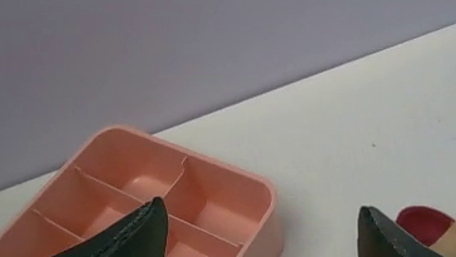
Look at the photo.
Is the tray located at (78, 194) right of the gripper or left of it? left
